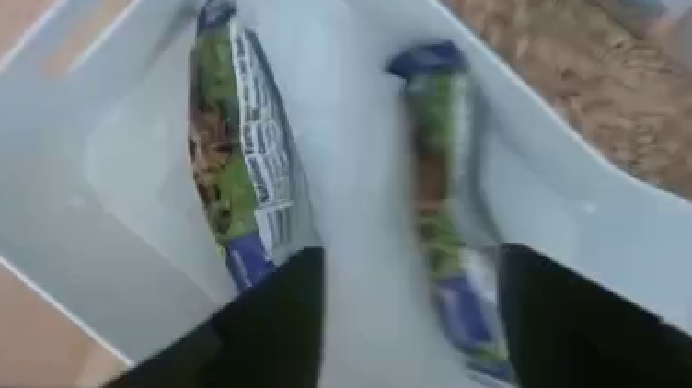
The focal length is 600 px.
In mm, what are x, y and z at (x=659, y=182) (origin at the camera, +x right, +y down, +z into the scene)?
(142, -5, 269)

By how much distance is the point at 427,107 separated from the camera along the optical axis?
0.733ft

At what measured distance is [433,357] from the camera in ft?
0.848

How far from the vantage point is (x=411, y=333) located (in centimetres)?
25.6

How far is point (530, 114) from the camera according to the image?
0.217 metres

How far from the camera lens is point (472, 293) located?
230 mm

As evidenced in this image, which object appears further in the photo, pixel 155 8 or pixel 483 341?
pixel 483 341

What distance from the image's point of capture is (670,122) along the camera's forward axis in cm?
26.8

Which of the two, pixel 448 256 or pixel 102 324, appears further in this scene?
pixel 448 256

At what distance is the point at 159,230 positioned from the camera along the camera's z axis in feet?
0.801

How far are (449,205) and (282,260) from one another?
6.7cm

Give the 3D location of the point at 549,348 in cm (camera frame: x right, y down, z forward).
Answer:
(2.6, 2.0, 7.7)

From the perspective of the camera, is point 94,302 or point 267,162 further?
point 267,162

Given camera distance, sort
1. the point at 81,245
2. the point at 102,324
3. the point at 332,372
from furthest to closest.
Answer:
the point at 332,372, the point at 81,245, the point at 102,324

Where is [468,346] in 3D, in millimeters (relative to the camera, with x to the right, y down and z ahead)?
(49, 61, 242)

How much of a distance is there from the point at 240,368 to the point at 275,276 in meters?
0.027

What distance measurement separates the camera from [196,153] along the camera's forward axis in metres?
0.234

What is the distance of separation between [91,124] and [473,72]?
148mm

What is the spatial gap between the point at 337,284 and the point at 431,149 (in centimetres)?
7.0

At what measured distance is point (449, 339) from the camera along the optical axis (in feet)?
0.822

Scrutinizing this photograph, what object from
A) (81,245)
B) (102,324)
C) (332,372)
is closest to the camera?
(102,324)

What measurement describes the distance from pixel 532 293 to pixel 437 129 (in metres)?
0.143

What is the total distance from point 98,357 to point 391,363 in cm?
12.3
